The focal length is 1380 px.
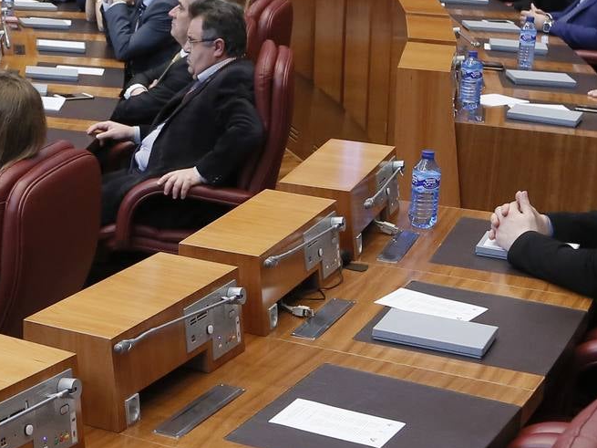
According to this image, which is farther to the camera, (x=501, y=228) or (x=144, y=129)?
(x=144, y=129)

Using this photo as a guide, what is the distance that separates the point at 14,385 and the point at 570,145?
2544 mm

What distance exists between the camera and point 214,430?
2304mm

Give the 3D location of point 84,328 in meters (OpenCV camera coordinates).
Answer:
(-0.35, 0.17, 2.23)

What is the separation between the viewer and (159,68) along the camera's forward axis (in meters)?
5.26

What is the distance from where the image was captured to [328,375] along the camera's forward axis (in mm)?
2553

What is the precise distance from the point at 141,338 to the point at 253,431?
250mm

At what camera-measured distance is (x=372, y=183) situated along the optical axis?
3363 mm

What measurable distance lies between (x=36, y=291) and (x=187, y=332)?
3.08ft

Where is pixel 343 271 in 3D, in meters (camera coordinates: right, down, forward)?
(0.10, 0.11, 3.14)

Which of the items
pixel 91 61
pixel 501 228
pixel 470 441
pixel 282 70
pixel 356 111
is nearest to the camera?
pixel 470 441

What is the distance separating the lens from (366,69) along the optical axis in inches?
255

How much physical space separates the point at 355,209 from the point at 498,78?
6.20 feet

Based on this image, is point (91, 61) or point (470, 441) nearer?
point (470, 441)

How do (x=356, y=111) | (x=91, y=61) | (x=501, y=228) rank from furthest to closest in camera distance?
(x=356, y=111)
(x=91, y=61)
(x=501, y=228)

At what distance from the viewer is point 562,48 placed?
5.71m

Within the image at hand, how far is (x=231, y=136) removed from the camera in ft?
13.7

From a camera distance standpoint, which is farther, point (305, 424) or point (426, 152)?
point (426, 152)

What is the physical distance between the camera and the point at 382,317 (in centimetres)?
285

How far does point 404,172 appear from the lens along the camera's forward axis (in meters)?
4.15

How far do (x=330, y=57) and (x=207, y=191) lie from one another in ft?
10.3

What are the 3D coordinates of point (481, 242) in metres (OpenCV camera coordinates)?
(0.45, 0.04, 3.36)

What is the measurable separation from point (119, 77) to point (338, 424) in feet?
10.4
